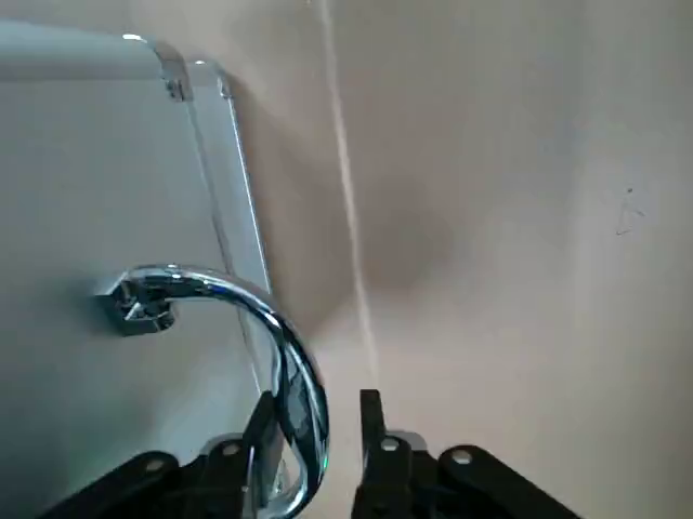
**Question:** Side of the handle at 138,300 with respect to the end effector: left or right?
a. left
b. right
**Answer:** a

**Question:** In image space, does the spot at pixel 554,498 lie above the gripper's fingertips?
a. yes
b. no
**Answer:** b

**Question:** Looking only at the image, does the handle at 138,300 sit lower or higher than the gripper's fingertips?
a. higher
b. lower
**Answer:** a

